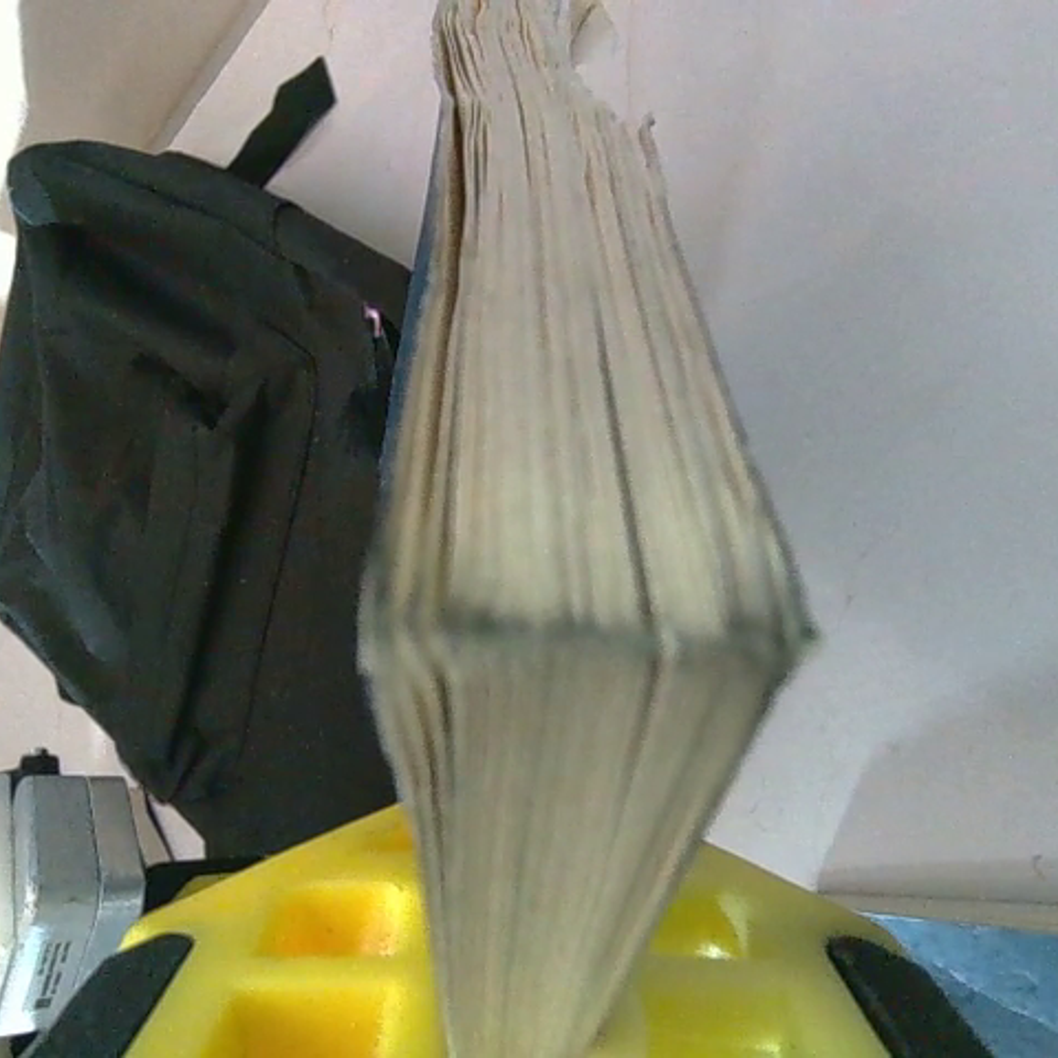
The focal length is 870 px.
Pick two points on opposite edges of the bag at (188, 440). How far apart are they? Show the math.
Actual size ≈ 29.8 cm
Endpoints: (178, 806), (197, 161)
Size in pixels = √((197 − 178)² + (806 − 161)²) = 645 px
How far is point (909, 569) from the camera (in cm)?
22.8
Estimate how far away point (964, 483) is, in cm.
21.8
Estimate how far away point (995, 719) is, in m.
0.215
